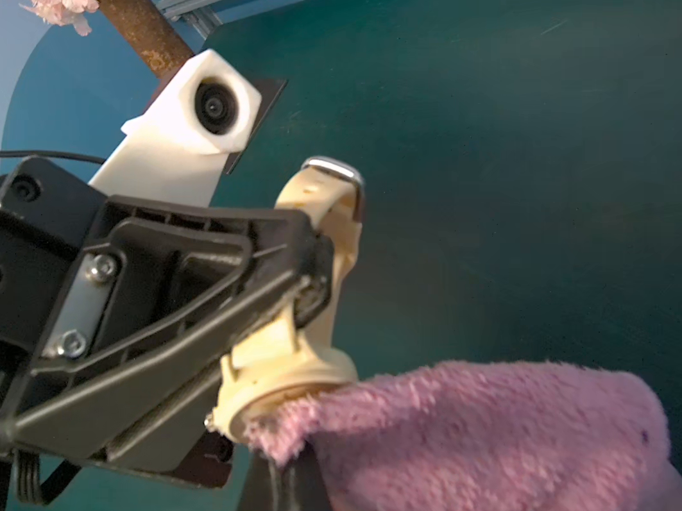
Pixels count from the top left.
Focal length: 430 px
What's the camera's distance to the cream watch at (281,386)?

About 90 mm

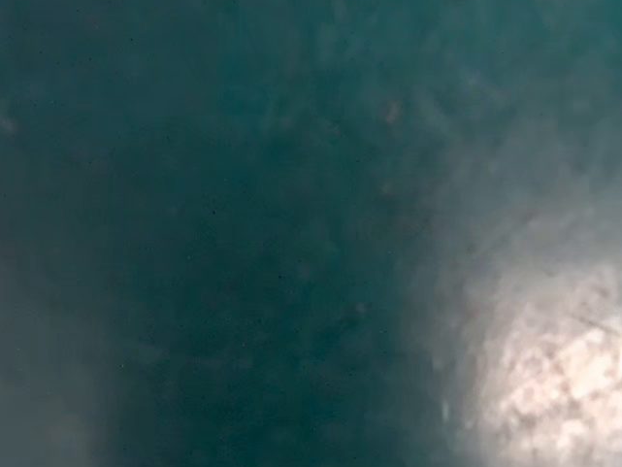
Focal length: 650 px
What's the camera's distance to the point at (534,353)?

About 78 mm

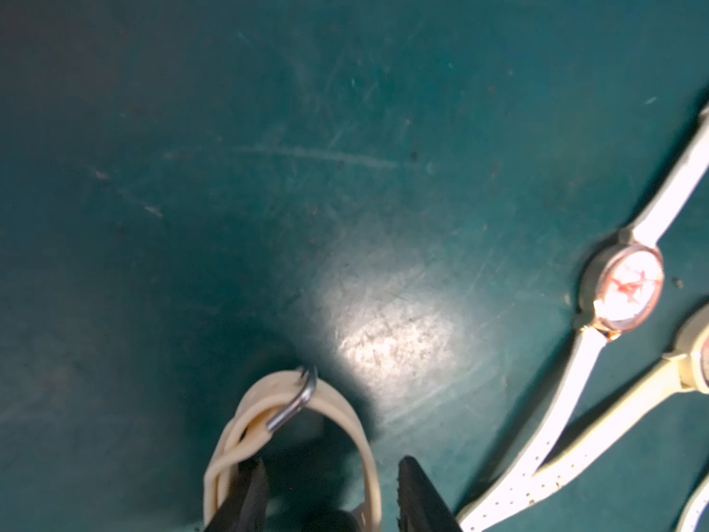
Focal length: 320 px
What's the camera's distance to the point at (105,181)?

About 72 mm

